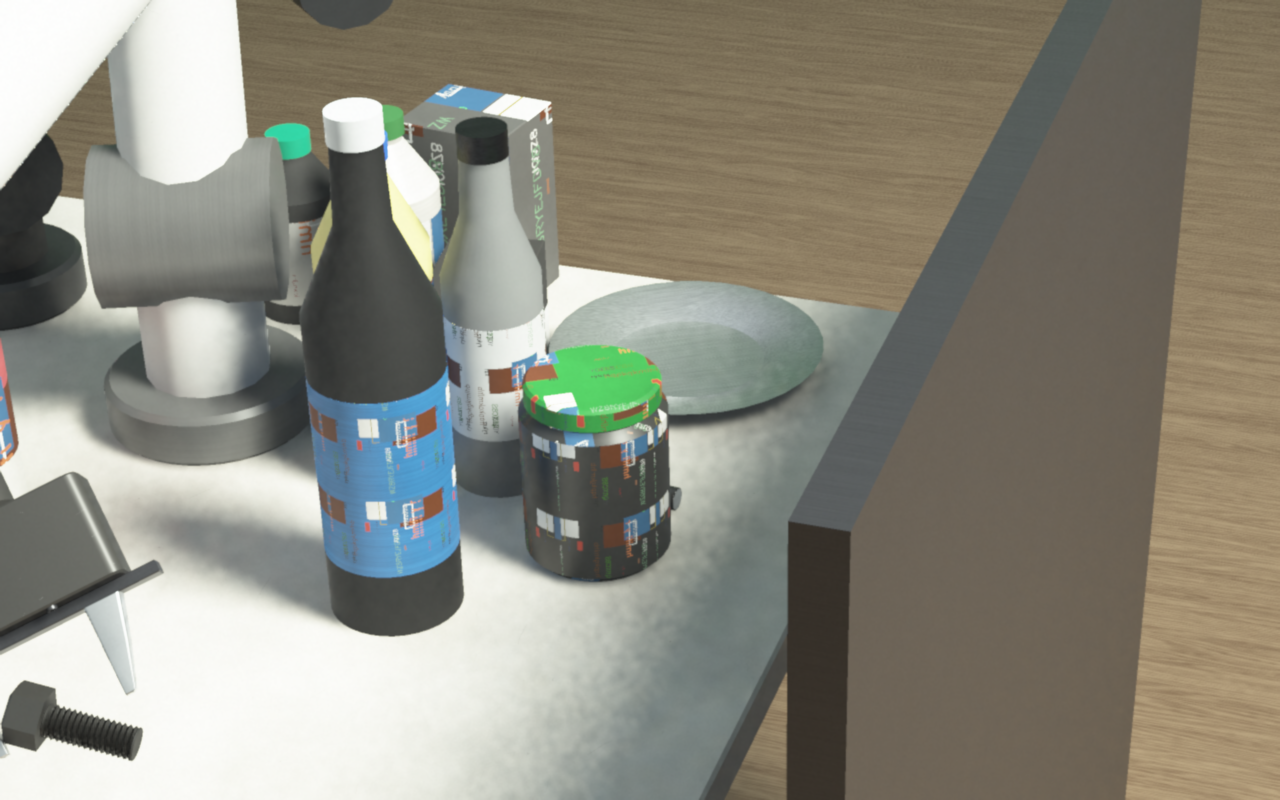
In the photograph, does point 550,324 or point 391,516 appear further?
point 550,324

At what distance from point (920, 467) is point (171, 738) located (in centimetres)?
57.9

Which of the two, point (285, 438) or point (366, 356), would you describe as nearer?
point (366, 356)

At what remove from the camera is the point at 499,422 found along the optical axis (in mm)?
1441

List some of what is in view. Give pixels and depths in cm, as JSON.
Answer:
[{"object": "plate", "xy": [703, 340], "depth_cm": 162.3}, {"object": "bolt", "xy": [47, 720], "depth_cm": 105.5}]

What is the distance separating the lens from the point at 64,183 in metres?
3.345

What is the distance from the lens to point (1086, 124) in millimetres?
1094

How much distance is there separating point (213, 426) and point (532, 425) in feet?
0.809

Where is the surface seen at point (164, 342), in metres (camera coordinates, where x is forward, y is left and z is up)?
(1.498, 0.294, 0.036)

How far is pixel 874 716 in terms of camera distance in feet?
2.688

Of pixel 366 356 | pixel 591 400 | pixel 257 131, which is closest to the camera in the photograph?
pixel 366 356

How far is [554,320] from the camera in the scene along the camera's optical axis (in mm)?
1662

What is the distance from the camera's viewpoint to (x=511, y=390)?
1432 millimetres

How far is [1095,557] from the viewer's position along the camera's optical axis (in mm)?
1385

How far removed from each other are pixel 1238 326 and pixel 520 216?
1.494m

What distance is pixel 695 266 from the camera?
3078mm

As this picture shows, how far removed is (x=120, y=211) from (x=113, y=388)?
13.5 cm

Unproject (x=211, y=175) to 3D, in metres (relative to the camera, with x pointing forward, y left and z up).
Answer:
(1.451, 0.257, 0.135)
